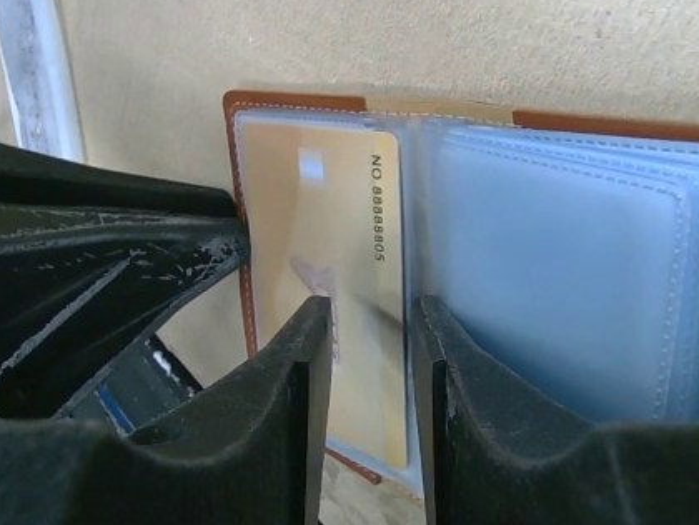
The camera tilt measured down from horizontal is 39°.
